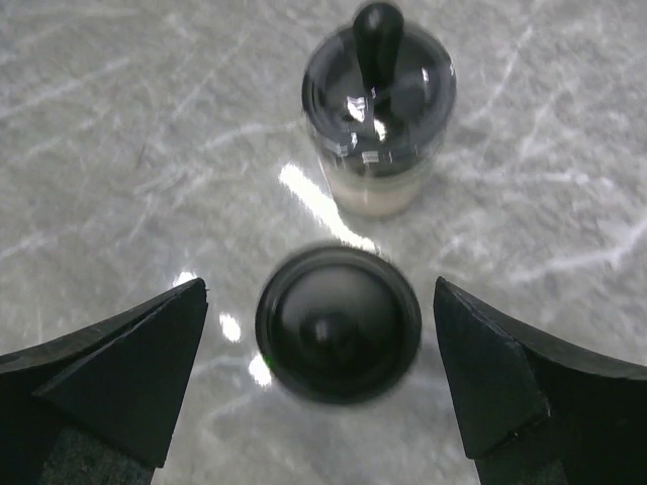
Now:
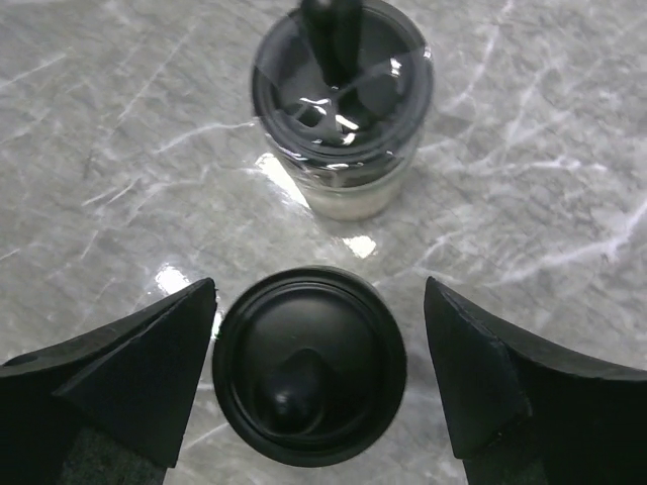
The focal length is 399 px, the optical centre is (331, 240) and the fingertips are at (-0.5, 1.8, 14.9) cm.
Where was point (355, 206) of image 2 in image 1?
[379, 202]
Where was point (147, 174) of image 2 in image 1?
[193, 167]
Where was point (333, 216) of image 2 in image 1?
[358, 213]
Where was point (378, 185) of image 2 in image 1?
[402, 183]
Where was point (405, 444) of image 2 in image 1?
[413, 425]
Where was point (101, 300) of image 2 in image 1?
[144, 278]
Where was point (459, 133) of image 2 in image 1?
[477, 145]
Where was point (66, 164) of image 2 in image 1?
[122, 154]
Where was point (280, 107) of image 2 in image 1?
[325, 107]
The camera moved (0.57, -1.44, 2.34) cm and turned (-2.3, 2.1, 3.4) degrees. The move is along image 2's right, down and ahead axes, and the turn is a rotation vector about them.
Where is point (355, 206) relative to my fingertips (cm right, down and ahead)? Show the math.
Same point in image 1: (379, 202)
Lens distortion: small
Without the rotation = (379, 202) rotated by (2.3, -2.1, -3.4) degrees = (362, 184)
Disparity in y = 184 - 206 = -22 px
Pixels from centre = 184 - 240 = -56 px
Depth = (focal length · move down - pixels from centre · move ahead) / disparity = (399 · (-1.44) - (-56) · 2.34) / (-22) = (-574.56 - (-131.04)) / (-22) = -443.52 / (-22) = 20.2 cm
Right of the camera = (x - centre x) · depth / focal length = (355 - 331) · 20.2 / 399 = 1.2 cm
Down from the camera = (y - centre y) · depth / focal length = (206 - 240) · 20.2 / 399 = -1.7 cm
Offset = (right, down, depth) - fingertips = (1.2, -1.7, 20.2) - (-0.5, 1.8, 14.9) = (1.7, -3.5, 5.3) cm
Between the fingers? no
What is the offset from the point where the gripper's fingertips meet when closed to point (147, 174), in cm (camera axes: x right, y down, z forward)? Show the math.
Same point in image 1: (193, 167)
Lens distortion: small
Without the rotation = (193, 167) rotated by (2.3, -2.1, -3.4) degrees = (171, 158)
Disparity in x = 171 - 147 = 24 px
Pixels from centre = 171 - 331 = -160 px
Depth = (focal length · move right - pixels from centre · move ahead) / disparity = (399 · 0.57 - (-160) · 2.34) / 24 = (227.43 - (-374.4)) / 24 = 601.83 / 24 = 25.1 cm
Right of the camera = (x - centre x) · depth / focal length = (147 - 331) · 25.1 / 399 = -11.6 cm
Down from the camera = (y - centre y) · depth / focal length = (174 - 240) · 25.1 / 399 = -4.2 cm
Offset = (right, down, depth) - fingertips = (-11.6, -4.2, 25.1) - (-0.5, 1.8, 14.9) = (-11.1, -6.0, 10.2) cm
Between the fingers? no
